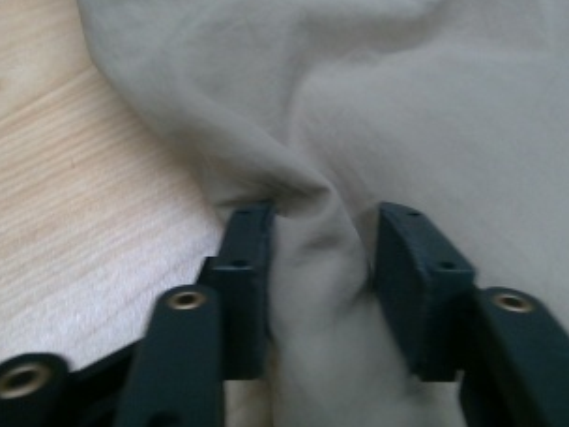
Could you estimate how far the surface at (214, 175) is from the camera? The surface at (214, 175) sits about 10.1cm away.
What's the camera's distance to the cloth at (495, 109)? Estimated at 12.1cm.
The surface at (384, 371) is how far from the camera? That's 8.3cm.
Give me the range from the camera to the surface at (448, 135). Approximately 11.3cm.
